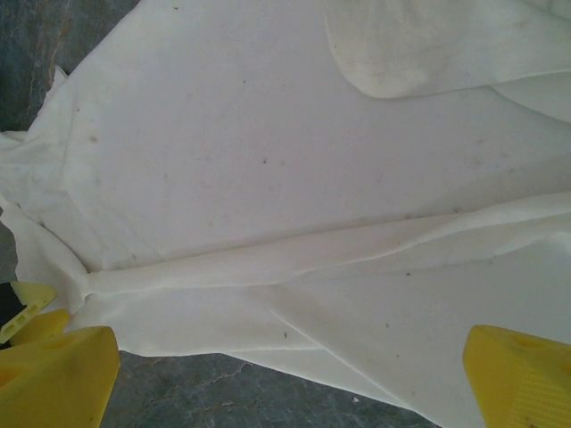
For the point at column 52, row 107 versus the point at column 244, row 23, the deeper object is the point at column 52, row 107.
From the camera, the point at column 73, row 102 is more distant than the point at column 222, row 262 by 61 mm.
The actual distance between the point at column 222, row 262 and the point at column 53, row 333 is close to 254 mm.
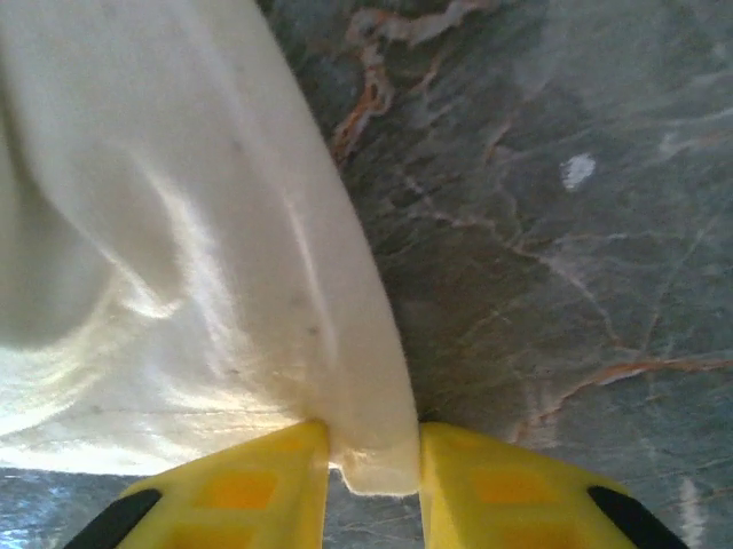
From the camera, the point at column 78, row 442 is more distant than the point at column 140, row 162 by 38 mm.
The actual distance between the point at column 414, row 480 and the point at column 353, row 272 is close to 49 mm.
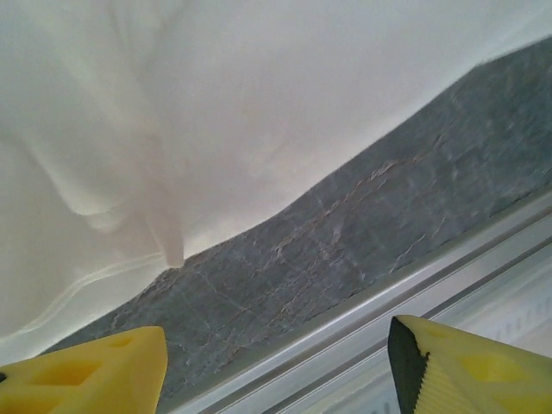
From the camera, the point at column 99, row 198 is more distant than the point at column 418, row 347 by 55 mm.
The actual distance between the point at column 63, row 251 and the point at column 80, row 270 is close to 10 mm.
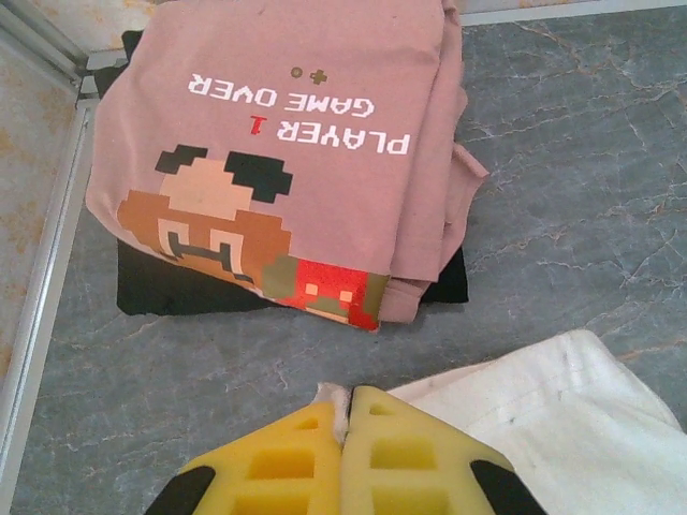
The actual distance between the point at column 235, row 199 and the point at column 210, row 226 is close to 22 mm.
